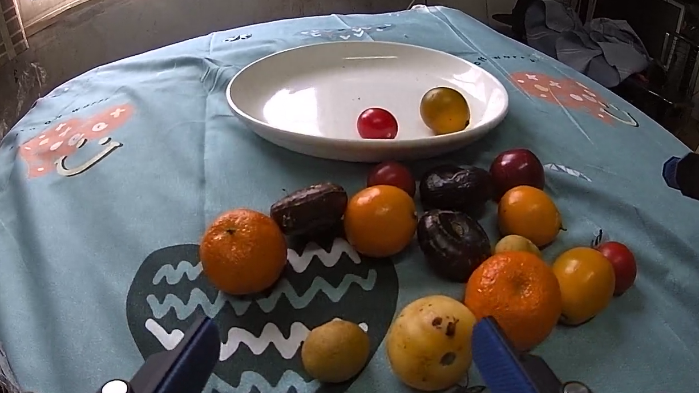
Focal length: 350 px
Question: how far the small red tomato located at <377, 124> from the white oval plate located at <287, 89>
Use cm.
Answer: about 14.2 centimeters

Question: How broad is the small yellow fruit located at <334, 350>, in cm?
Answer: about 2.8 centimeters

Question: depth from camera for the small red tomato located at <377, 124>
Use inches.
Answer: about 9.6 inches

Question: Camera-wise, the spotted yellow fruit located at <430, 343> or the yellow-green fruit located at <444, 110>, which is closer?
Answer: the spotted yellow fruit

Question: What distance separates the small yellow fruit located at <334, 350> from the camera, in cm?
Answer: about 13.0 centimeters

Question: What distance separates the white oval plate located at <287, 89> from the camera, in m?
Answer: about 0.339 meters

